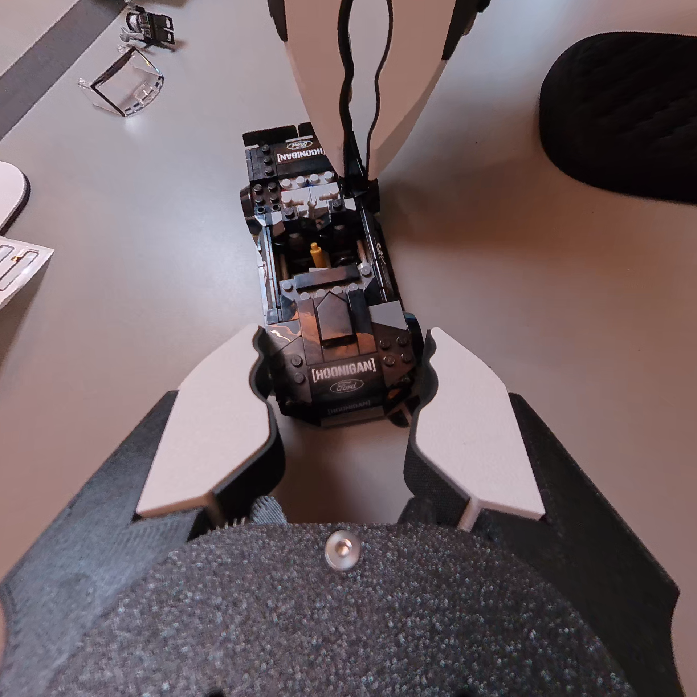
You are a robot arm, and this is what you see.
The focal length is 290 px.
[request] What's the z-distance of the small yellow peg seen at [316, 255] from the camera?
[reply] 15.3 centimetres.
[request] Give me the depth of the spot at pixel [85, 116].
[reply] 22.1 centimetres.
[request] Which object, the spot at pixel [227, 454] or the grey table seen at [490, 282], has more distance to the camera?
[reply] The grey table seen at [490, 282].
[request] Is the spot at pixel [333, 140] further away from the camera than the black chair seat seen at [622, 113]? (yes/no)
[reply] No.
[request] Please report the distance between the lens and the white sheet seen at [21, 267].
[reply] 17.5 centimetres.
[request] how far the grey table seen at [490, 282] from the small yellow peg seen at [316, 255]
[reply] 10.2 centimetres.
